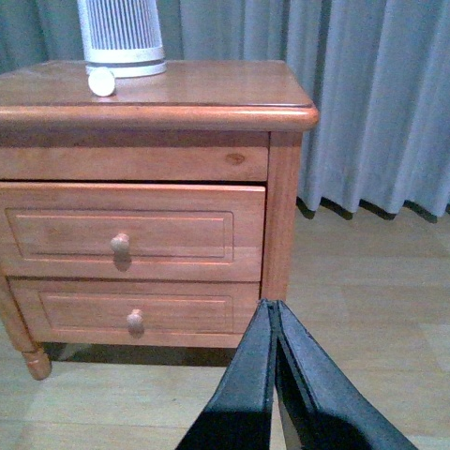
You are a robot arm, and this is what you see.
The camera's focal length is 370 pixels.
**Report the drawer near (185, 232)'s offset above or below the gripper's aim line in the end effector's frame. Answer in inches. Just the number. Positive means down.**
7

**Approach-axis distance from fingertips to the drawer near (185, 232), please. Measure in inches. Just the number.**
14

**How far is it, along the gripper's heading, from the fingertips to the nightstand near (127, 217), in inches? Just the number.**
14

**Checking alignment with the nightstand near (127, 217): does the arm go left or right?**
left

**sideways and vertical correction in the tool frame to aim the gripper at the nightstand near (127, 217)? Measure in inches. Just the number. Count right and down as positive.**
(-6, 7)

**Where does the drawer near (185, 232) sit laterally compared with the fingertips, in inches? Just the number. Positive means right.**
-3

